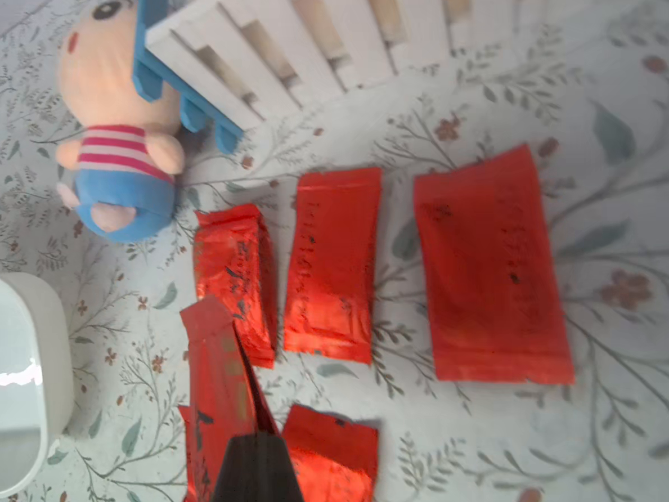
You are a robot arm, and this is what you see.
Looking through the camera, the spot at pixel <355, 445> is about 20.6 cm away.
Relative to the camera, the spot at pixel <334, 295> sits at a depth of 22.1 cm.
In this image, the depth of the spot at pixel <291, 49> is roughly 21.1 cm.
